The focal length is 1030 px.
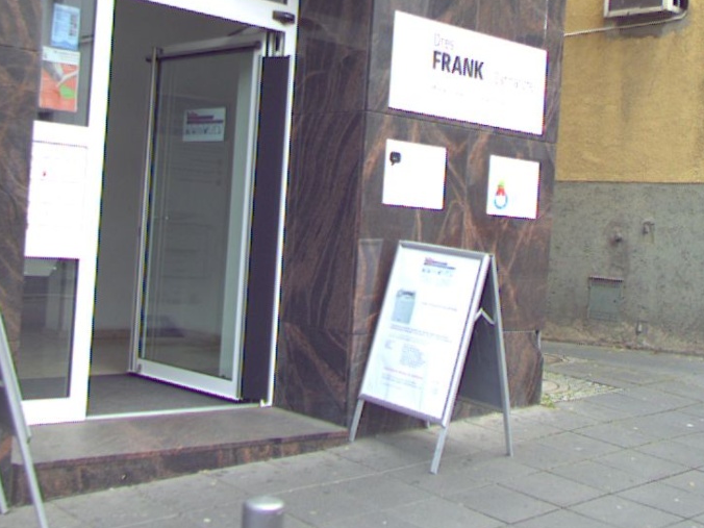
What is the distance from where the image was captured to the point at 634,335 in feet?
32.6

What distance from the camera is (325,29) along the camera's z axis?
606 centimetres

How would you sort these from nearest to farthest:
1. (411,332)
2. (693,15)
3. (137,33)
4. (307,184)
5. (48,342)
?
1. (411,332)
2. (307,184)
3. (48,342)
4. (137,33)
5. (693,15)

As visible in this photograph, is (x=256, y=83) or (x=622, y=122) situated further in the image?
(x=622, y=122)

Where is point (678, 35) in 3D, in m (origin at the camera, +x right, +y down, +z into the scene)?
(3.00, -2.04, 9.69)

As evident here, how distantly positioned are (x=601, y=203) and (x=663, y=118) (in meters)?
0.99

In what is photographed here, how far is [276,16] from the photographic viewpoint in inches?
240

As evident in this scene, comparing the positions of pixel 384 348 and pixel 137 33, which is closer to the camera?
pixel 384 348

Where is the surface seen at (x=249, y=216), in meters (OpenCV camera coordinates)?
(-0.62, -0.28, 6.21)

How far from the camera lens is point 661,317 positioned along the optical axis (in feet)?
32.0

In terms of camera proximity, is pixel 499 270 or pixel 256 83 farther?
pixel 499 270

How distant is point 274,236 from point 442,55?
1439mm

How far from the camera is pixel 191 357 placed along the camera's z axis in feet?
26.5

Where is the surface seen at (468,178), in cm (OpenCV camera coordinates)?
(70, -50, 632)

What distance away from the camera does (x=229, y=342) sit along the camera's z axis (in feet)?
21.5

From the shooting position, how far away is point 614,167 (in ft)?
33.3

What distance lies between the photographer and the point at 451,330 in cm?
550

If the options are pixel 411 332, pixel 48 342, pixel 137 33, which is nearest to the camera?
pixel 411 332

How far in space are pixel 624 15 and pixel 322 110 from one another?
515cm

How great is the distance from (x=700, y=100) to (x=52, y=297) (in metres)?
6.02

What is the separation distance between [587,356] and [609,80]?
2927mm

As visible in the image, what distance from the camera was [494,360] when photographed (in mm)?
6540

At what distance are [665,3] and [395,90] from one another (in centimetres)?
472
